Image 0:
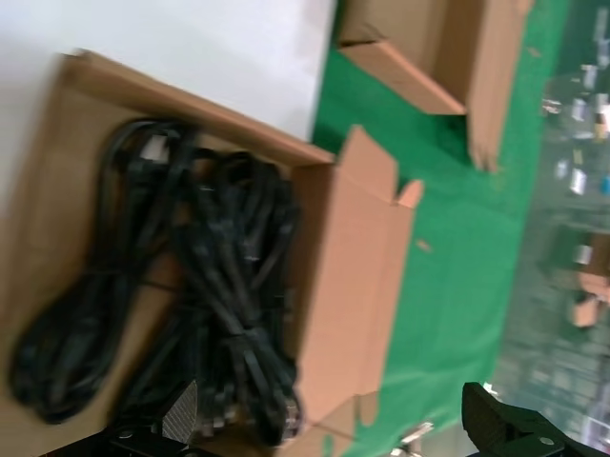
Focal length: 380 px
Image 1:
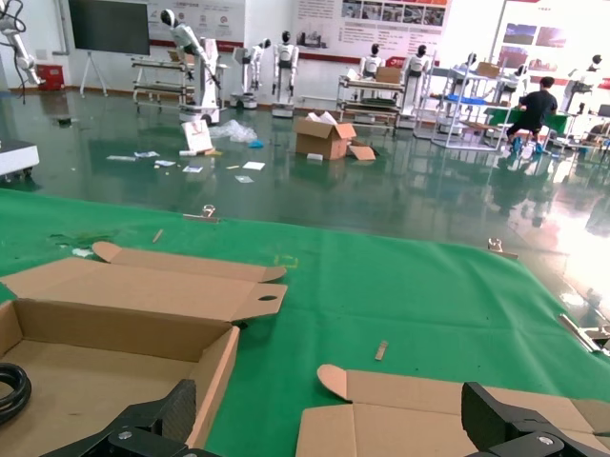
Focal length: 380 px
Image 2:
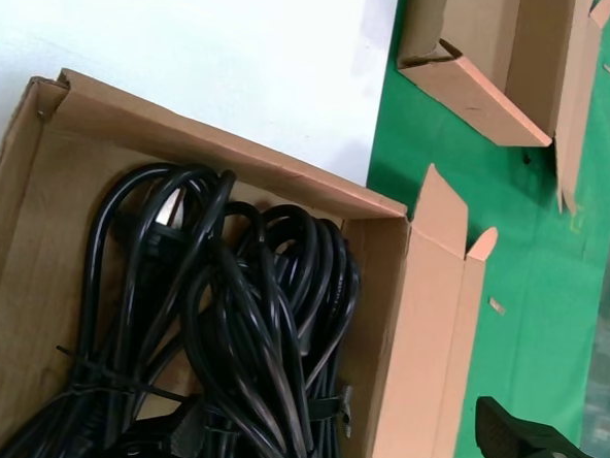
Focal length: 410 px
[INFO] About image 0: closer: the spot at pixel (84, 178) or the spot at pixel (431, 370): the spot at pixel (84, 178)
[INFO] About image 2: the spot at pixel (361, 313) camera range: 24.7 centimetres
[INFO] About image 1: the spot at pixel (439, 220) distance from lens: 317.2 centimetres
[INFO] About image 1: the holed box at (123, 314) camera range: 39.2 centimetres
